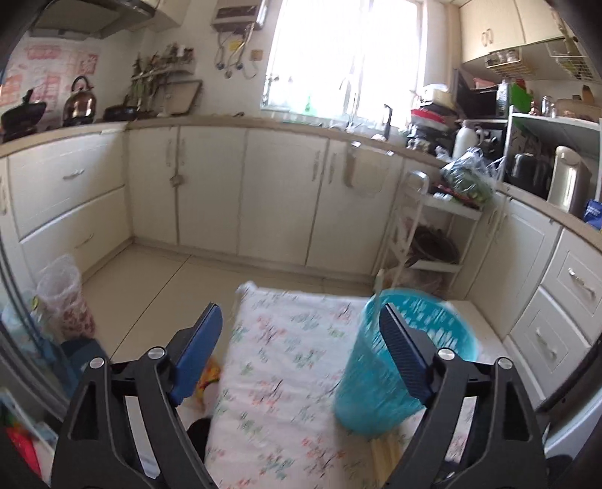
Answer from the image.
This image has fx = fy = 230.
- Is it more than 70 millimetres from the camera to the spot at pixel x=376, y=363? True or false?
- True.
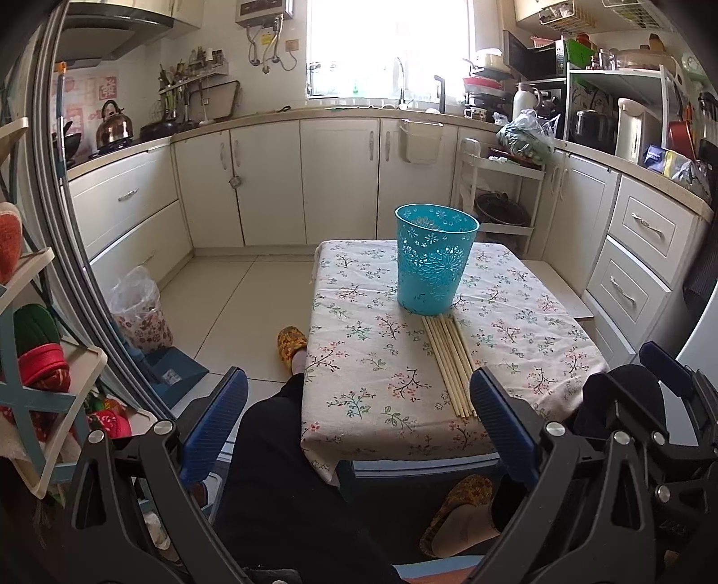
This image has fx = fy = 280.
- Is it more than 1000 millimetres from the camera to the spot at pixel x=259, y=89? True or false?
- True.
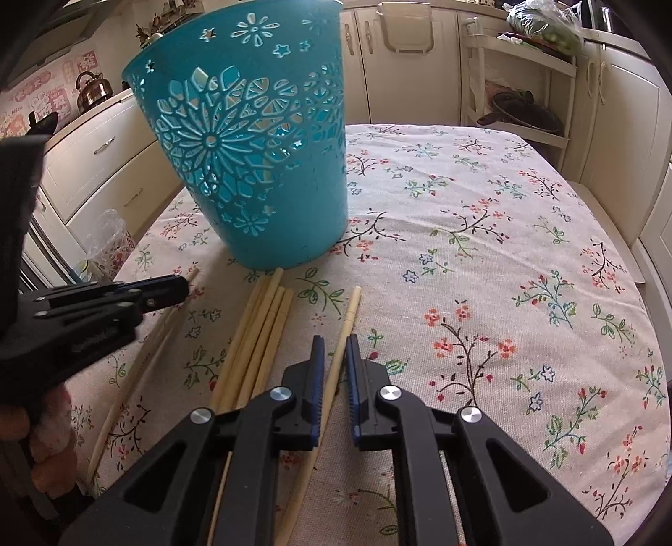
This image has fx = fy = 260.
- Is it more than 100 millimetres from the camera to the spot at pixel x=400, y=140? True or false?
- True.
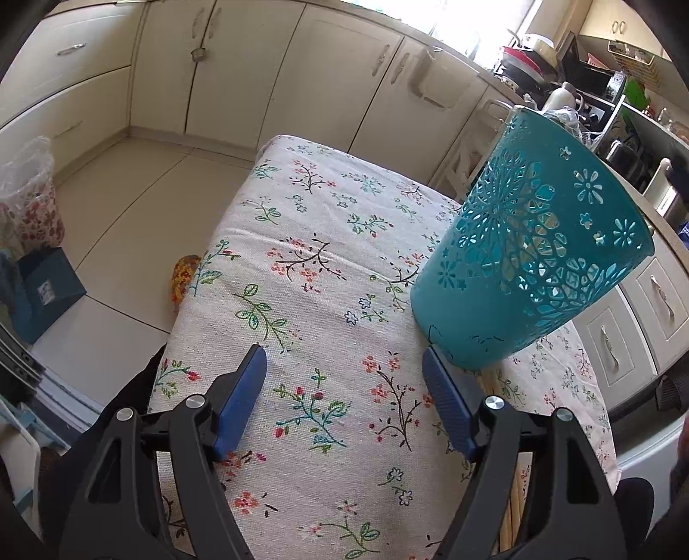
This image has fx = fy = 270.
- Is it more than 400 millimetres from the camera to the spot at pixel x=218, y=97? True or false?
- True.
